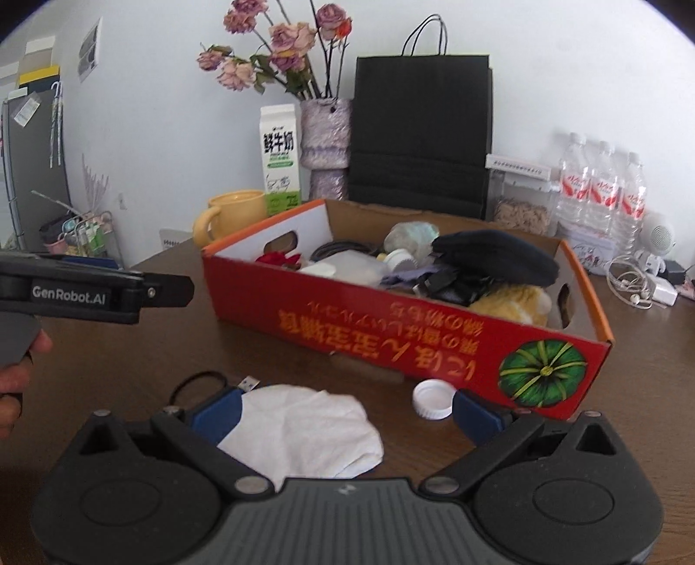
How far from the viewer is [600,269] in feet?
1.32

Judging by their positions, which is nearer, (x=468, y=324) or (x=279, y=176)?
(x=468, y=324)

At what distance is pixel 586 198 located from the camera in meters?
0.43

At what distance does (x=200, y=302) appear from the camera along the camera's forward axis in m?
0.33

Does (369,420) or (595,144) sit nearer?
(369,420)

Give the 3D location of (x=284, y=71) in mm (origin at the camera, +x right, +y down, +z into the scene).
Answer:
(-133, -503, 523)

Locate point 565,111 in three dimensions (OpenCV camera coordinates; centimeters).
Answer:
(39.9, -37.4, 40.4)

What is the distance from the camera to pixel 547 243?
0.32 m

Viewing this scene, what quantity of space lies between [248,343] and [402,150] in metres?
0.43

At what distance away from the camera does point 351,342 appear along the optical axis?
23.2 cm

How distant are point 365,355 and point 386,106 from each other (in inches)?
18.47

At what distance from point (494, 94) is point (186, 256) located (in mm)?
619

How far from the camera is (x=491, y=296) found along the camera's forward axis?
22.3 cm

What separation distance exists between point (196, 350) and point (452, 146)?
47.4 cm

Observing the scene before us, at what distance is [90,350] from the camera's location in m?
0.25

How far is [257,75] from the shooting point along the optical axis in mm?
488
